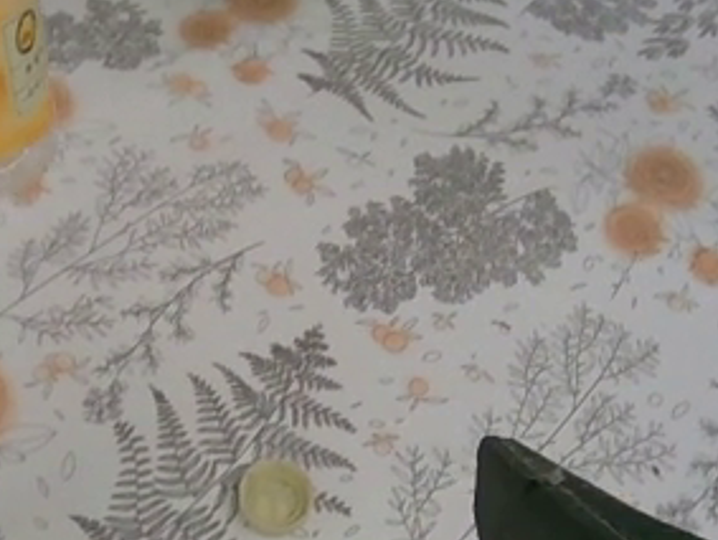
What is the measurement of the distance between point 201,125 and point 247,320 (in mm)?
119

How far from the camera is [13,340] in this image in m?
0.429

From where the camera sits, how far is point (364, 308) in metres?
0.469

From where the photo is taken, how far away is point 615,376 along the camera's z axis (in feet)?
1.545

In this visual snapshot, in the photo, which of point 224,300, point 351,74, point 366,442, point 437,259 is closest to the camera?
point 366,442

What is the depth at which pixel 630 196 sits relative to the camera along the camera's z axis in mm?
532

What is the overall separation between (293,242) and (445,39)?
0.168 metres

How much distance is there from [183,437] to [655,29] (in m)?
0.370

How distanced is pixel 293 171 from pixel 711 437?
0.229 metres

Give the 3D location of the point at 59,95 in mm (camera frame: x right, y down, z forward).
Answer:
(-158, -93, 512)

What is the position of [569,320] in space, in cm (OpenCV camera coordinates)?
(9.6, 2.4, 48.4)

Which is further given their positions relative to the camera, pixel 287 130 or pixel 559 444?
pixel 287 130

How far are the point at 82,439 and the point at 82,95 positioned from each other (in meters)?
0.198

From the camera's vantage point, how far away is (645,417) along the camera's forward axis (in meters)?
0.461

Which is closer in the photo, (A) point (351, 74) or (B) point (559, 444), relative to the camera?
(B) point (559, 444)

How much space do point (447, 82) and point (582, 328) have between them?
0.159 m

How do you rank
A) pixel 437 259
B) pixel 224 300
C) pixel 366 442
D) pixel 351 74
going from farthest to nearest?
pixel 351 74 > pixel 437 259 > pixel 224 300 > pixel 366 442

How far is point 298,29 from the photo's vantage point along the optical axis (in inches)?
22.20

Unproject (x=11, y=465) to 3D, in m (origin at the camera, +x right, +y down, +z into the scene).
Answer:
(-0.145, 0.082, 0.397)

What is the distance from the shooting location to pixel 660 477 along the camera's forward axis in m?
0.445

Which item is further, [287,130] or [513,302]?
[287,130]

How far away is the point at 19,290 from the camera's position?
44.4 centimetres

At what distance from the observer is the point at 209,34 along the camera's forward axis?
1.810 ft
